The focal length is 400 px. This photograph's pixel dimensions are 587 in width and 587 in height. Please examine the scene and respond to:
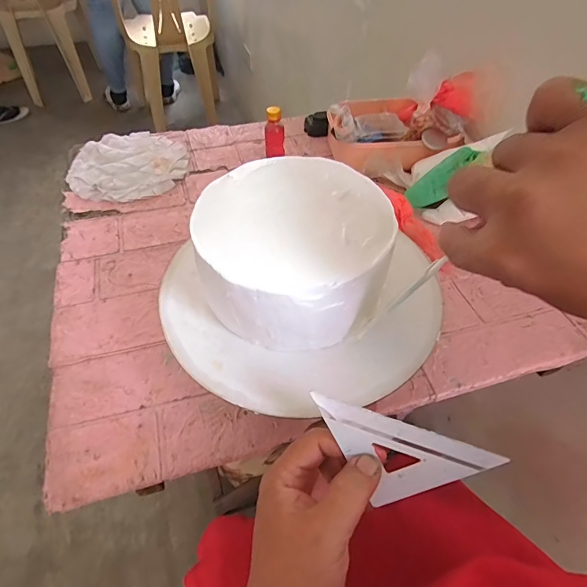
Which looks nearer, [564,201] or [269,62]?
[564,201]

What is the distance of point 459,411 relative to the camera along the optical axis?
2.891ft

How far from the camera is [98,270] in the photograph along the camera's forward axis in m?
0.506

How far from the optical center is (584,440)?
577mm

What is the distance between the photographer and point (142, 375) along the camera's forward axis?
41.4 cm

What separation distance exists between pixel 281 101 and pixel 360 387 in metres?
1.519

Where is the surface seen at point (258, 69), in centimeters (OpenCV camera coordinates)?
(-15.2, -97.0, 174.4)

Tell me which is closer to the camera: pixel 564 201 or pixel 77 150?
pixel 564 201

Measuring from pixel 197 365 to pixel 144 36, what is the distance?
204.3 cm

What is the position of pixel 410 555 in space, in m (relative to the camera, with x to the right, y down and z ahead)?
(0.138, 0.308, 0.472)

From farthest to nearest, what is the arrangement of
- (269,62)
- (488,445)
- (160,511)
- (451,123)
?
(269,62) > (160,511) > (488,445) > (451,123)

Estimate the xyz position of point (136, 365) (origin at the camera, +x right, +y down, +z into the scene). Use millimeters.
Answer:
(-165, 76, 421)

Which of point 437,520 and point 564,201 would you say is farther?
point 437,520

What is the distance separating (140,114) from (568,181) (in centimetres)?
235.7

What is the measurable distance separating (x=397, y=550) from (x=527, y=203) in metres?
0.471

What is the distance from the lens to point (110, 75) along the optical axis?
206.1 cm

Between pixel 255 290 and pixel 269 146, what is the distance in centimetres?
45.5

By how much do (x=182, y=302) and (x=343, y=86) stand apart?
938 millimetres

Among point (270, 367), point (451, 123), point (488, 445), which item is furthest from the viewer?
point (488, 445)

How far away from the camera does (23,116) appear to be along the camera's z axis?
207.9 centimetres

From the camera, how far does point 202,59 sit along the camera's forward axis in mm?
1732

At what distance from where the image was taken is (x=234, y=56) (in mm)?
2171

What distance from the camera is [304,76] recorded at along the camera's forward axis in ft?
4.221
